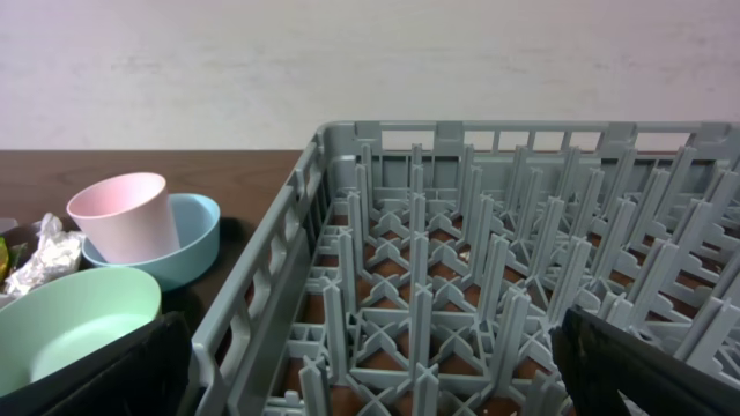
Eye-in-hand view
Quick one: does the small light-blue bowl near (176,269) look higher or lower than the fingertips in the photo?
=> Higher.
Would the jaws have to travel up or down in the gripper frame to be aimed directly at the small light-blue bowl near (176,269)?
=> Down.
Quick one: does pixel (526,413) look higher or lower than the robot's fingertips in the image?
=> Lower.
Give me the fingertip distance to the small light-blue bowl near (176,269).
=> 0.294 m.
